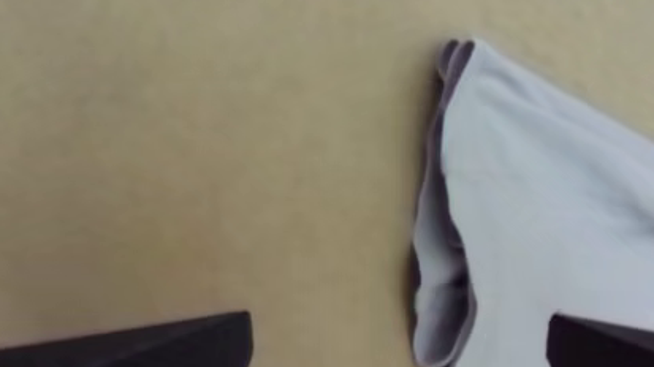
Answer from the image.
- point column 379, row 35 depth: 20.8 cm
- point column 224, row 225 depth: 16.5 cm
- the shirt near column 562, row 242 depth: 24.0 cm
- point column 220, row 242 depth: 16.4 cm
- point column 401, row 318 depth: 19.2 cm
